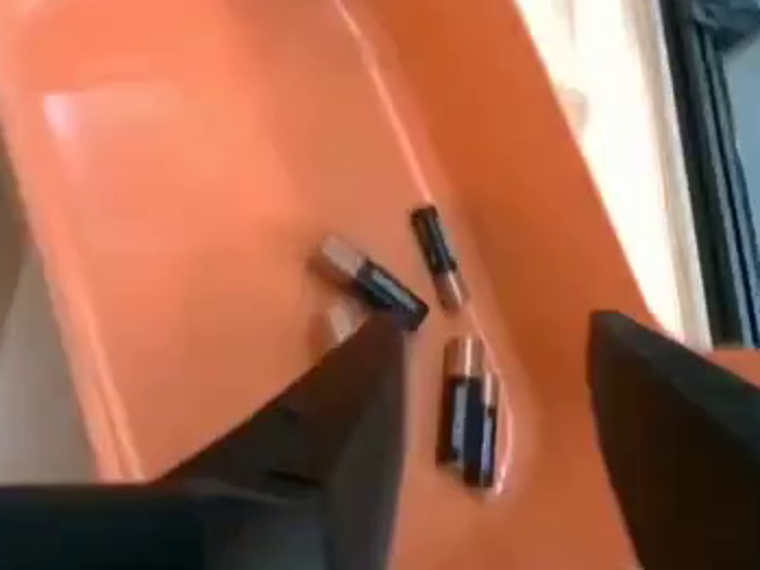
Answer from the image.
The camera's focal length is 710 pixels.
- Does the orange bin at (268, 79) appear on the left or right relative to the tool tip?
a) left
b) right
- a
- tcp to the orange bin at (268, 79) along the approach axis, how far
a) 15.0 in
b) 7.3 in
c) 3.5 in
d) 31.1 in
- b
